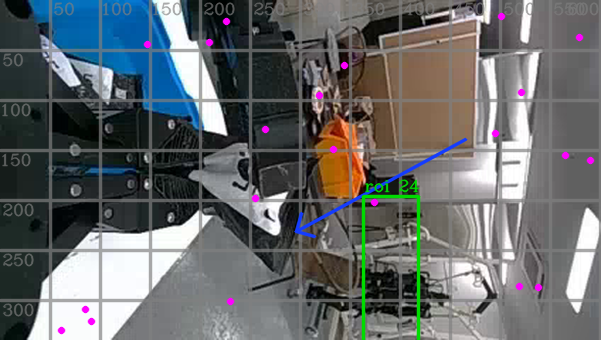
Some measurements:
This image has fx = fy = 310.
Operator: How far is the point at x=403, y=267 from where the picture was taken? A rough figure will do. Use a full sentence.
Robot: The distance from the camera to the point at x=403, y=267 is 4.2 m.
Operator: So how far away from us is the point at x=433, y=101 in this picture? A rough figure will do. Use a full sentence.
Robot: The photo places the point at x=433, y=101 at a depth of 3.3 m.
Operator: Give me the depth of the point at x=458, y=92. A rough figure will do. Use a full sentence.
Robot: The camera is separated from the point at x=458, y=92 by 3.2 m.
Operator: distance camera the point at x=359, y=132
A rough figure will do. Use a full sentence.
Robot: From the viewpoint of this photo, the point at x=359, y=132 is 1.7 m away.
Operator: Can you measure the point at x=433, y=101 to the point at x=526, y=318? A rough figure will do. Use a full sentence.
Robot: The vector from the point at x=433, y=101 to the point at x=526, y=318 has a length of 3.7 m.
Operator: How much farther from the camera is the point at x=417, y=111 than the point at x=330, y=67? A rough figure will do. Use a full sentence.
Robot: From the viewpoint, the point at x=417, y=111 is farther than the point at x=330, y=67 by approximately 1.7 m.
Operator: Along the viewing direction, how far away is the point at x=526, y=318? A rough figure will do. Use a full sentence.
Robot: From the viewpoint of this photo, the point at x=526, y=318 is 4.5 m away.
